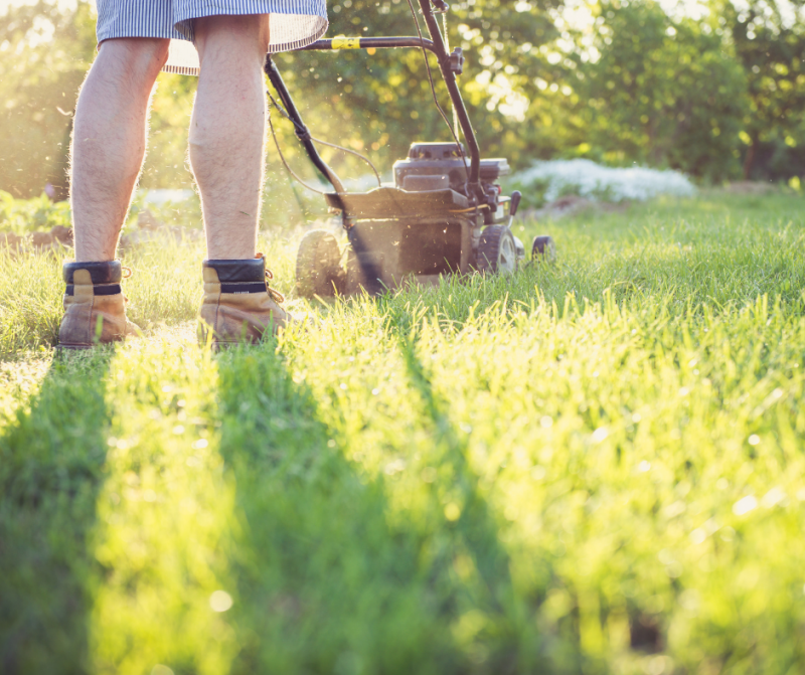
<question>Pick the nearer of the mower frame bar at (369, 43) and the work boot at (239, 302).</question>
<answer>work boot</answer>
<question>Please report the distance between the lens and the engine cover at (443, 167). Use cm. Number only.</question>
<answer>283.0</answer>
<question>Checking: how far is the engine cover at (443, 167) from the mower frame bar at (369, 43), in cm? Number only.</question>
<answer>45.0</answer>
